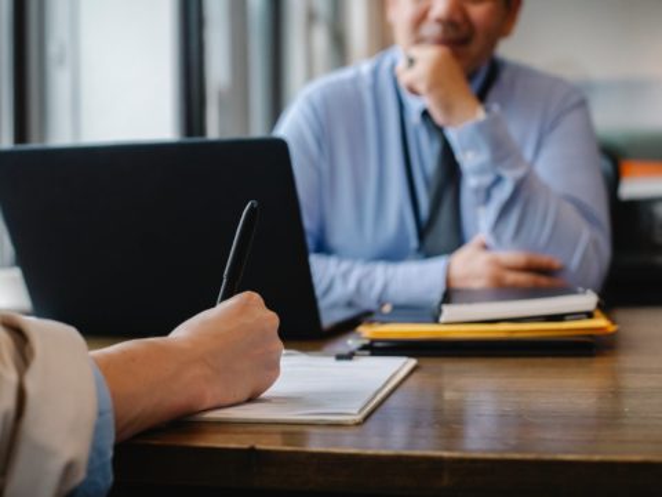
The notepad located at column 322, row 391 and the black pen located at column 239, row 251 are 14.6 cm apart.
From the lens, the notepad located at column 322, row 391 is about 118.3 cm away.
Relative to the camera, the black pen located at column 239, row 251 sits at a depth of 125.5 cm.
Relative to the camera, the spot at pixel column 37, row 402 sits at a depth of 97.5 cm.
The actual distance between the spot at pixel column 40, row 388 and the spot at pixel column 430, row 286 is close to 93.3 cm.
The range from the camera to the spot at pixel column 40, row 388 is 98.0 cm.
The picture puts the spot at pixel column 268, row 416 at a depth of 110.1 cm.
